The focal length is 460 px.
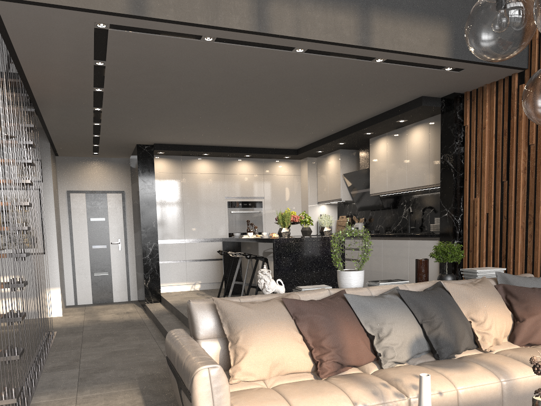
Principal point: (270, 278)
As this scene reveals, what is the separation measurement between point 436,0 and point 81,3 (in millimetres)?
2776

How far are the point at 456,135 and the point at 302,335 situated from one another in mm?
3392

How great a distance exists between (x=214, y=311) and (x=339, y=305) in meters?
0.79

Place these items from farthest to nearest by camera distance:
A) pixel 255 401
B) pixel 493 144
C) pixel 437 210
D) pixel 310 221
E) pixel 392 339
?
pixel 437 210 > pixel 310 221 > pixel 493 144 > pixel 392 339 > pixel 255 401

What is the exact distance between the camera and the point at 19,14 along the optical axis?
116 inches

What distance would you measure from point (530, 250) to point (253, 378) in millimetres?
3151

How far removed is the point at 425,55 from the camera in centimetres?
384

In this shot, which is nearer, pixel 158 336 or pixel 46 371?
pixel 46 371

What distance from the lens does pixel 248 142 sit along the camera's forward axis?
7334mm

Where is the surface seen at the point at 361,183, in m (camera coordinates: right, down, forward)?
(1.43, -1.48, 7.24)

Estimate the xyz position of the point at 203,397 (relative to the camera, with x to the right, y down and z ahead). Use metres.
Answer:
(-0.31, 0.54, 2.12)

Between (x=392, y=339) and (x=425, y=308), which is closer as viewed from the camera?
(x=392, y=339)

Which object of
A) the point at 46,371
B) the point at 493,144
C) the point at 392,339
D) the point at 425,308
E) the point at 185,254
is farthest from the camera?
the point at 185,254

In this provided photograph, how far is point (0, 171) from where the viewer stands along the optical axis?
122 inches

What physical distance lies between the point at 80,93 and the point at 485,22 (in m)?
4.12

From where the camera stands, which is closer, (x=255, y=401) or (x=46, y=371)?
(x=255, y=401)

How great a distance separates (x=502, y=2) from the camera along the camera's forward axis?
156 cm

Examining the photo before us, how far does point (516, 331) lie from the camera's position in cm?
330

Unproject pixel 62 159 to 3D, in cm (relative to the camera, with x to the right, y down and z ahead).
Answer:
(-367, -208, 814)

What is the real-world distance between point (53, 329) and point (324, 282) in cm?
370

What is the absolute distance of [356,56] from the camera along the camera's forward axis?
3831 mm

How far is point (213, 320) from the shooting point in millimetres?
2858

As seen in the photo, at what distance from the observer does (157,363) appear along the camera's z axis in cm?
444
